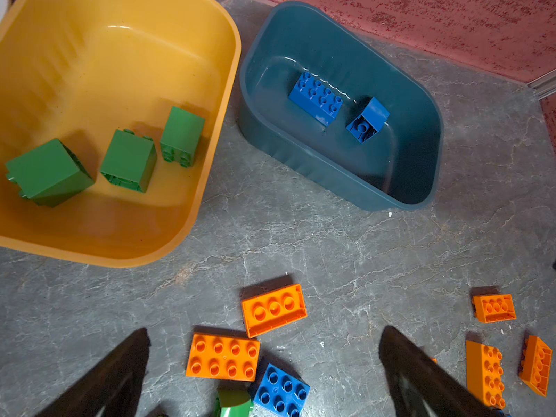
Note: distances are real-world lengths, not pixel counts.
<question>From the spot at pixel [492, 390], how far is the spot at pixel [369, 197]? A rough figure will do.</question>
<answer>Best guess: 28 cm.</answer>
<question>From the spot at pixel [375, 71], how far is the spot at pixel [172, 368]? A rough figure will do.</question>
<answer>Best guess: 38 cm.</answer>
<question>From the spot at pixel [311, 123], how far is the spot at pixel [242, 291]? A rough figure will do.</question>
<answer>Best guess: 21 cm.</answer>
